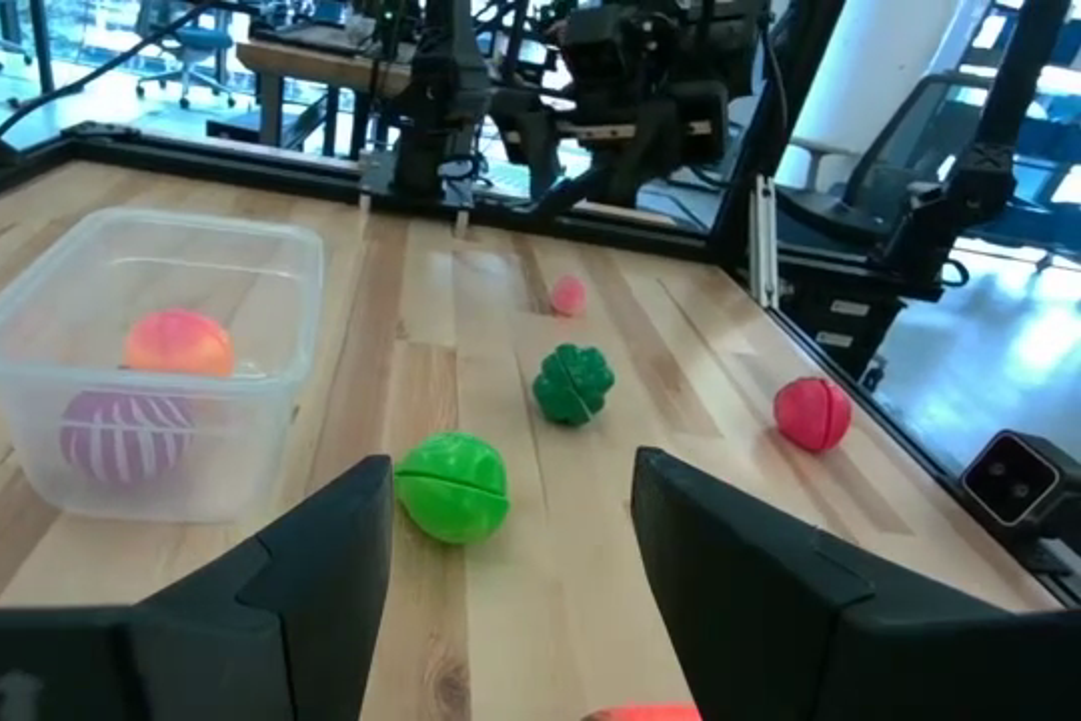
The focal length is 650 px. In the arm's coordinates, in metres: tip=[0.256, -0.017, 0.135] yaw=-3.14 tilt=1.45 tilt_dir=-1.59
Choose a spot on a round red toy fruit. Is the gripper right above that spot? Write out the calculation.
Round red toy fruit: pixel (813, 403)
Spot straight below the gripper: below the image
Gap right in the image ≈ 0.249 m
Gap up in the image ≈ 0.279 m
Image right, in the arm's axes = (cos(yaw), sin(yaw)) = (cos(-3.14), sin(-3.14)) = (-1.000, -0.002)
Image up, in the arm's axes = (-sin(yaw), cos(yaw)) = (0.002, -1.000)
Move = gap right * image right + gap up * image up = 0.249 * (-1.000, -0.002) + 0.279 * (0.002, -1.000) = (-0.248, -0.279) m
Goal = tip + move = (0.256, -0.017) + (-0.248, -0.279) = (0.008, -0.296) m
Distance to move = sqrt((-0.248)^2 + (-0.279)^2) = 0.373 m
Lined up (within 0.02 m)? 0.373 >= 0.02, so no
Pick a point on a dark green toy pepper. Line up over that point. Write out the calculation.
Dark green toy pepper: pixel (573, 381)
Spot straight below the gripper: below the image
Gap right in the image ≈ 0.082 m
Gap up in the image ≈ 0.253 m
Image right, in the arm's axes = (cos(yaw), sin(yaw)) = (cos(-3.14), sin(-3.14)) = (-1.000, -0.002)
Image up, in the arm's axes = (-sin(yaw), cos(yaw)) = (0.002, -1.000)
Move = gap right * image right + gap up * image up = 0.082 * (-1.000, -0.002) + 0.253 * (0.002, -1.000) = (-0.081, -0.253) m
Goal = tip + move = (0.256, -0.017) + (-0.081, -0.253) = (0.175, -0.270) m
Distance to move = sqrt((-0.081)^2 + (-0.253)^2) = 0.266 m
Lined up already (within 0.02 m)? 0.266 >= 0.02, so no
